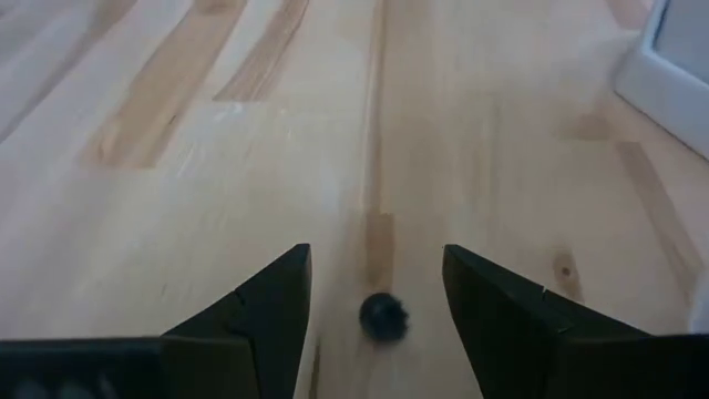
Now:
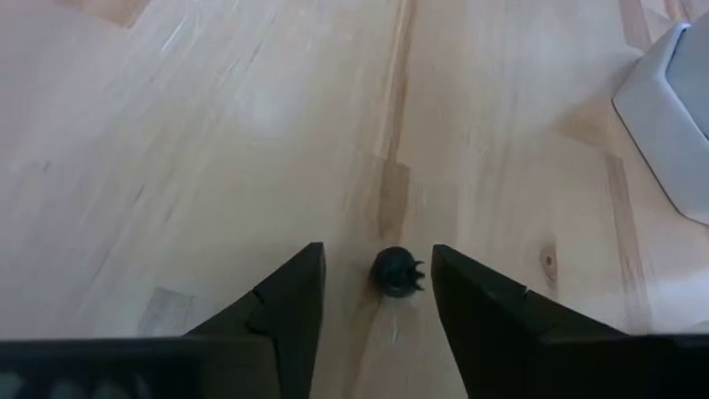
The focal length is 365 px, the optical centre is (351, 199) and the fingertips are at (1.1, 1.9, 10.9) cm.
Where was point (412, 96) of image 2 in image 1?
[387, 145]
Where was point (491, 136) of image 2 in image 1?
[477, 161]
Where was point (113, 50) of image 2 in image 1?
[143, 186]
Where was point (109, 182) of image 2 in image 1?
[143, 282]
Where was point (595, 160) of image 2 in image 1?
[607, 153]
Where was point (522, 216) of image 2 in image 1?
[524, 231]
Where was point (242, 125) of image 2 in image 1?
[241, 213]
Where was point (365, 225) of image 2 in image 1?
[353, 273]
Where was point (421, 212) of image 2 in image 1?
[409, 251]
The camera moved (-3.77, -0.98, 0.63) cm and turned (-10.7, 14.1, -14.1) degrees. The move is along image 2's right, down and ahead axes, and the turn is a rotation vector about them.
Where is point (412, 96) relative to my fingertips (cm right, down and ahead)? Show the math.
In image 1: (387, 145)
Lens distortion: small
Without the rotation = (387, 145) rotated by (10.7, -14.1, 14.1) degrees = (318, 73)
Shift in x = 318 − 412 = -94 px
Pixels from centre = 318 − 351 = -33 px
Depth = (focal length × move right − pixels from centre × move ahead) ÷ shift = (365 × (-3.77) − (-33) × 0.63) ÷ (-94) = (-1376.05 − (-20.79)) ÷ (-94) = -1355.26 ÷ (-94) = 14.4 cm
Right of the camera = (x − centre x) × depth ÷ focal length = (412 − 351) × 14.4 ÷ 365 = 2.4 cm
Down from the camera = (y − centre y) × depth ÷ focal length = (96 − 199) × 14.4 ÷ 365 = -4.1 cm
From the fingertips = (right, down, depth) − fingertips = (2.4, -4.1, 14.4) − (1.1, 1.9, 10.9) = (1.3, -6.0, 3.5) cm
If I closed now, would that point be between the fingertips? no
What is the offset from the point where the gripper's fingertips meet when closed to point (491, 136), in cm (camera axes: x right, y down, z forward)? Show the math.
In image 1: (477, 161)
Lens distortion: small
Without the rotation = (477, 161) rotated by (10.7, -14.1, 14.1) degrees = (399, 115)
Shift in x = 399 − 491 = -92 px
Pixels from centre = 399 − 351 = 48 px
Depth = (focal length × move right − pixels from centre × move ahead) ÷ shift = (365 × (-3.77) − 48 × 0.63) ÷ (-92) = (-1376.05 − 30.24) ÷ (-92) = -1406.29 ÷ (-92) = 15.3 cm
Right of the camera = (x − centre x) × depth ÷ focal length = (491 − 351) × 15.3 ÷ 365 = 5.9 cm
Down from the camera = (y − centre y) × depth ÷ focal length = (136 − 199) × 15.3 ÷ 365 = -2.6 cm
From the fingertips = (right, down, depth) − fingertips = (5.9, -2.6, 15.3) − (1.1, 1.9, 10.9) = (4.8, -4.5, 4.4) cm
If I closed now, would that point be between the fingertips? no
